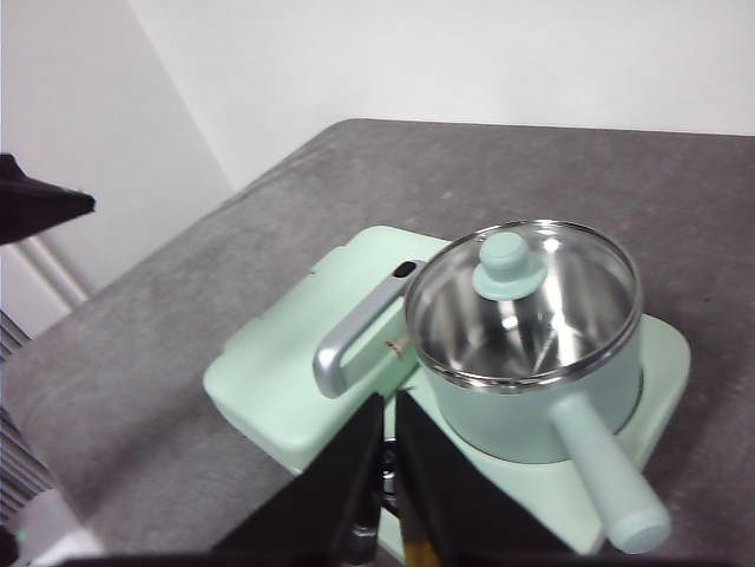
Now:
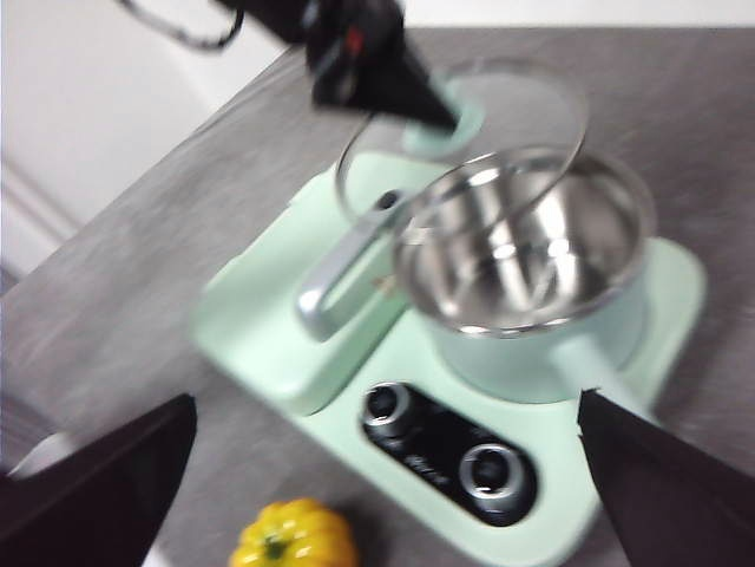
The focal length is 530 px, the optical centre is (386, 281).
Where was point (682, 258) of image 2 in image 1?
[672, 335]
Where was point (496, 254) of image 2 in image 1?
[501, 324]
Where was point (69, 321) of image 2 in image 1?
[83, 375]
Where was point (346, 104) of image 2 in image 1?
moved
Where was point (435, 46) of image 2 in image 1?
[447, 141]
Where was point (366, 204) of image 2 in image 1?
[383, 274]
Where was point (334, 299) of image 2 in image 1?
[350, 356]
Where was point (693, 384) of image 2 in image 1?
[686, 456]
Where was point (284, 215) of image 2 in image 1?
[303, 281]
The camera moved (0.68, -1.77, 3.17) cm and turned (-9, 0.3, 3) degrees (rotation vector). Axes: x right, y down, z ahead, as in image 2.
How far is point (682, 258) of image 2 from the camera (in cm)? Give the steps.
Match in image 1: (672, 335)
Lens distortion: small
With the camera's turn undone = (672, 335) rotated by (9, -0.3, -3) degrees = (668, 237)
Shift in y = 237 - 258 = -21 px
Pixels from centre = 237 - 281 = -44 px
Depth = (focal length * move down - pixels from centre * move ahead) / shift = (530 * (-1.77) - (-44) * 3.17) / (-21) = (-938.1 - (-139.48)) / (-21) = -798.62 / (-21) = 38.0 cm
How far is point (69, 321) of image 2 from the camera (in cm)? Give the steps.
Match in image 1: (83, 375)
Lens distortion: small
With the camera's turn undone = (83, 375) rotated by (9, -0.3, -3) degrees = (88, 306)
Shift in x = 88 - 69 = 19 px
Pixels from centre = 88 - 386 = -298 px
Depth = (focal length * move right - pixels from centre * move ahead) / shift = (530 * 0.68 - (-298) * 3.17) / 19 = (360.4 - (-944.66)) / 19 = 1305.06 / 19 = 68.7 cm
